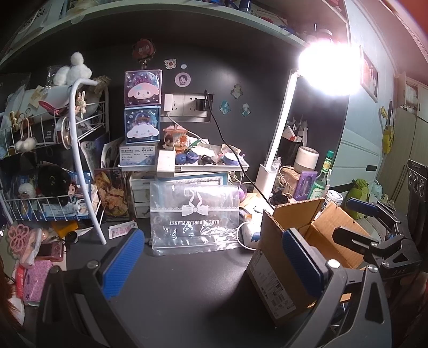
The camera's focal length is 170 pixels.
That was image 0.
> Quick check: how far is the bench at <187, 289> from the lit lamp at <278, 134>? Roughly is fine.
46 centimeters
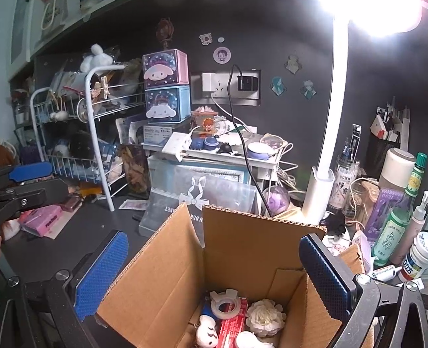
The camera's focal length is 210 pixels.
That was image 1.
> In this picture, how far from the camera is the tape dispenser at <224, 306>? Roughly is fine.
25 centimeters
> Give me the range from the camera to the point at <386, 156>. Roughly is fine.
35 centimeters
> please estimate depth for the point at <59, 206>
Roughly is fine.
45 centimeters
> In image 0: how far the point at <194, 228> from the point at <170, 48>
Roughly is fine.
52 centimeters
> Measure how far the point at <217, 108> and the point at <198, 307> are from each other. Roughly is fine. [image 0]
55 centimeters
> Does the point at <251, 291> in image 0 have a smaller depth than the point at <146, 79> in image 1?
yes
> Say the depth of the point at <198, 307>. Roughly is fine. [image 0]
23 centimeters
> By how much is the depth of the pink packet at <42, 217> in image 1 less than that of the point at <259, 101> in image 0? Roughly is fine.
15 centimeters
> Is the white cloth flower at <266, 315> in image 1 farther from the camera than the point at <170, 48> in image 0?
no
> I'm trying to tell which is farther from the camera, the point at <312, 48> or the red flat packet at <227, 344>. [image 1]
the point at <312, 48>
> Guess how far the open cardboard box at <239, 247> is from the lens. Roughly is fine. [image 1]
22 centimeters
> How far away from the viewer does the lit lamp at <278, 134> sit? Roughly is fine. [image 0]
44 centimeters
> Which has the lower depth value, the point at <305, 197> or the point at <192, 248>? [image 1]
the point at <192, 248>
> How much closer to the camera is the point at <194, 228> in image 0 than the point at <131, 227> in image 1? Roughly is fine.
7 centimeters
